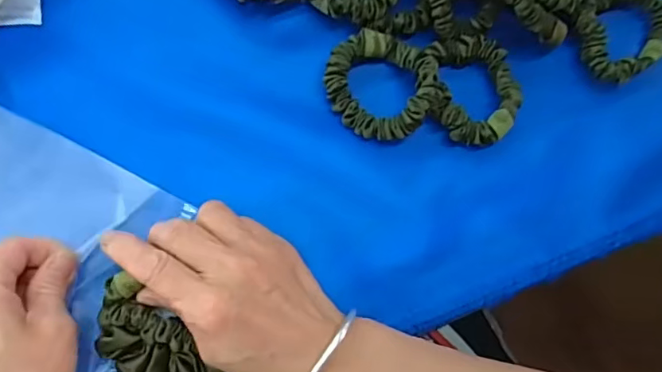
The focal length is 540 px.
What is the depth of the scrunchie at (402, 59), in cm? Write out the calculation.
Endpoints: (323, 85), (438, 85)
Actual size ≈ 7.1 cm
Apparent size = 438 − 323 = 115 px
Depth = focal length × actual size ÷ apparent size = 540 × 7.1 ÷ 115 = 33.3 cm
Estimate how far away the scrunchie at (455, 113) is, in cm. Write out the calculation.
Endpoints: (474, 35), (473, 146)
Actual size ≈ 6.9 cm
Apparent size = √((474 − 473)² + (146 − 35)²) = 111 px
Depth = focal length × actual size ÷ apparent size = 540 × 6.9 ÷ 111 = 33.6 cm
